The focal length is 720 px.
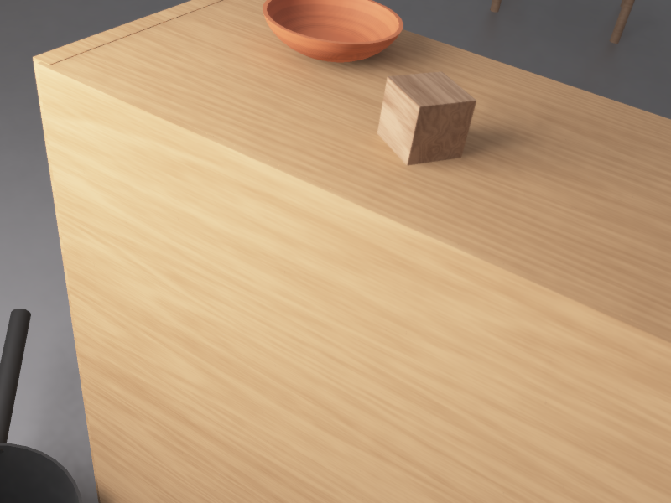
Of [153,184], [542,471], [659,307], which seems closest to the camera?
[659,307]

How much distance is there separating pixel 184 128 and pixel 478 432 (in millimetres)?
238

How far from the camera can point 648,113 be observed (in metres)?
0.498

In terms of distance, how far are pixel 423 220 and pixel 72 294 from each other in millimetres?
326

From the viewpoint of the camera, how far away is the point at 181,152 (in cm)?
41.6

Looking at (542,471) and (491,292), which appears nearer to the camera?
(491,292)

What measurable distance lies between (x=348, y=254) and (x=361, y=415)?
11.9 centimetres

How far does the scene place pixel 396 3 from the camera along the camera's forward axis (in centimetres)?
222.0

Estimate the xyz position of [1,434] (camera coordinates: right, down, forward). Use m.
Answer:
(-0.340, 0.186, 0.727)

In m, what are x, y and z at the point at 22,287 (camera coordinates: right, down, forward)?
(-0.462, 0.054, 1.055)

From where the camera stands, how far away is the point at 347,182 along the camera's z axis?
1.252 feet

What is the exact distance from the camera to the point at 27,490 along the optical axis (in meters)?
0.761

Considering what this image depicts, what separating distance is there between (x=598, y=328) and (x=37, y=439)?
0.740 m

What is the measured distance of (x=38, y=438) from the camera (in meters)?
0.860

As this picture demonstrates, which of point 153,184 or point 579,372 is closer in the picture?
point 579,372

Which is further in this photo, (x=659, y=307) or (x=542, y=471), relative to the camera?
(x=542, y=471)

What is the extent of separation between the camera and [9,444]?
718 millimetres

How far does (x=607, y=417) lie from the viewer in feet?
1.148

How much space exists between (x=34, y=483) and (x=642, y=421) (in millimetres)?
638

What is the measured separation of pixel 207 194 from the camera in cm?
42.2

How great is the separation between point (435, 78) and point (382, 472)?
0.251m

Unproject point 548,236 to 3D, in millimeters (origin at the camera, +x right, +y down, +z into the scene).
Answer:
(109, -7, 365)

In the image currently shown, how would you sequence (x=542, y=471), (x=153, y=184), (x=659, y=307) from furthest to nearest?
1. (x=153, y=184)
2. (x=542, y=471)
3. (x=659, y=307)
